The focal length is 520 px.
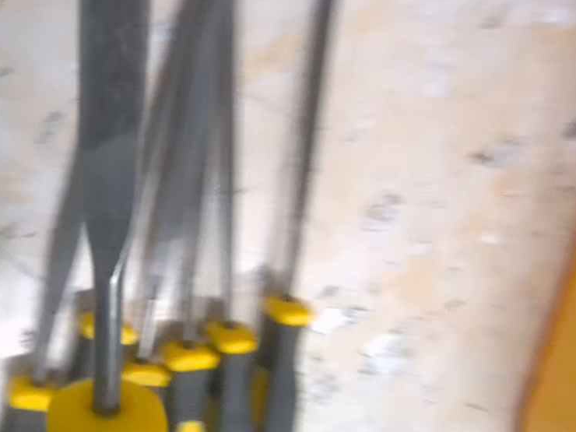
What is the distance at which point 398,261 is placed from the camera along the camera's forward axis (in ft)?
0.713

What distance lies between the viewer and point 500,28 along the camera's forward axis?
21.7 centimetres

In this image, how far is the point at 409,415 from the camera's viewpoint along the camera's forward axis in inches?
9.55

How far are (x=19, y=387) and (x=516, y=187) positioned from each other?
7.85 inches

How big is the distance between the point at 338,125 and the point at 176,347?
0.283ft

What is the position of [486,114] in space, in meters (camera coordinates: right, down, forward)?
(0.065, -0.034, 0.224)

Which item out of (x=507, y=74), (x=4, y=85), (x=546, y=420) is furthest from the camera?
(x=546, y=420)

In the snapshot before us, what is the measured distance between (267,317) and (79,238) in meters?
0.070

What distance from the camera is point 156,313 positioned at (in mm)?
162

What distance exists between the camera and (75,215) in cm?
14.0

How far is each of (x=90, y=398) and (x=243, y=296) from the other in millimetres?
103

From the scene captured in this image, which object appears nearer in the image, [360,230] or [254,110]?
[254,110]

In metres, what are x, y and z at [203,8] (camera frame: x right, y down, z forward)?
(-0.025, -0.055, 0.151)

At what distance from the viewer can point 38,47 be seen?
126mm

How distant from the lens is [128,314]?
156 millimetres

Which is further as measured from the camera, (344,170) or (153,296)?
(344,170)

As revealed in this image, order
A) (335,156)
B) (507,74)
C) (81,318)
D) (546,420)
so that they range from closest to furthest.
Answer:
(81,318)
(335,156)
(507,74)
(546,420)

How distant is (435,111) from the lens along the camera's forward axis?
0.210 m

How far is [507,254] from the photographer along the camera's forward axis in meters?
0.250

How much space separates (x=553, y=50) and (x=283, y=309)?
0.138m

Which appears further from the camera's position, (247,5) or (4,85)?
(247,5)

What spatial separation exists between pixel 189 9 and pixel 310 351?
0.120 m

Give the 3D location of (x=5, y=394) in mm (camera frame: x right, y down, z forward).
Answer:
(-83, 51, 139)
